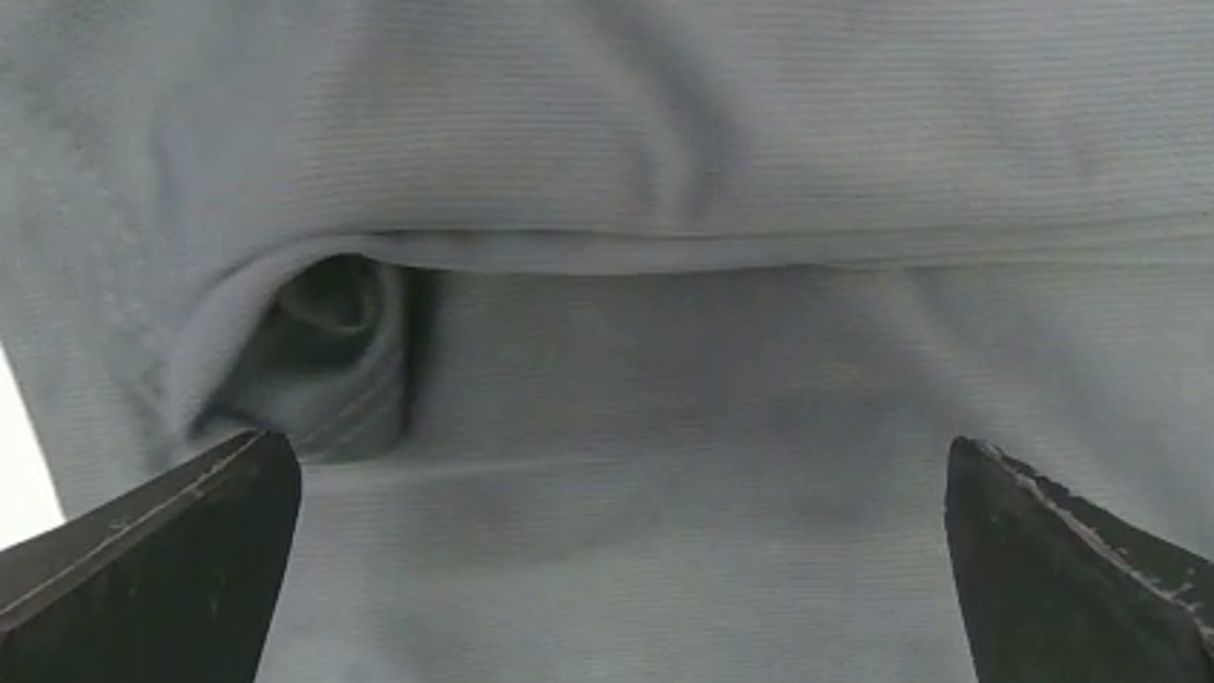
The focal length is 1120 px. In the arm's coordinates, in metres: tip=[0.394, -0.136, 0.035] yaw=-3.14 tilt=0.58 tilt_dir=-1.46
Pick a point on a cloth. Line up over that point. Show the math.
Cloth: pixel (644, 96)
Going straight down, the gripper lands at: (633, 395)
Offset right in the picture: about 0.001 m
Offset up in the picture: about 0.046 m
Picture right, in the arm's axes = (cos(yaw), sin(yaw)) = (cos(-3.14), sin(-3.14)) = (-1.000, -0.002)
Picture up, in the arm's axes = (-sin(yaw), cos(yaw)) = (0.002, -1.000)
Move = offset right * picture right + offset up * picture up = 0.001 * (-1.000, -0.002) + 0.046 * (0.002, -1.000) = (-0.001, -0.046) m
New position = tip + move = (0.394, -0.136) + (-0.001, -0.046) = (0.393, -0.182) m
Distance to move = sqrt((-0.001)^2 + (-0.046)^2) = 0.046 m
Lined up to begin with (within 0.02 m)? 0.046 >= 0.02, so no
